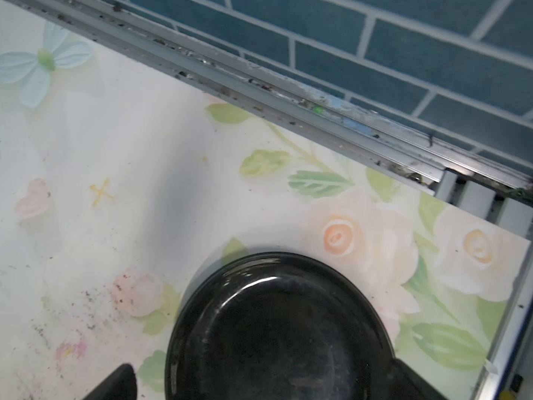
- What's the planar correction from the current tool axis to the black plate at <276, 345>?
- 0.016 m to the right, 0.064 m down
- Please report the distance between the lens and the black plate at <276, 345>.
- roughly 0.182 m
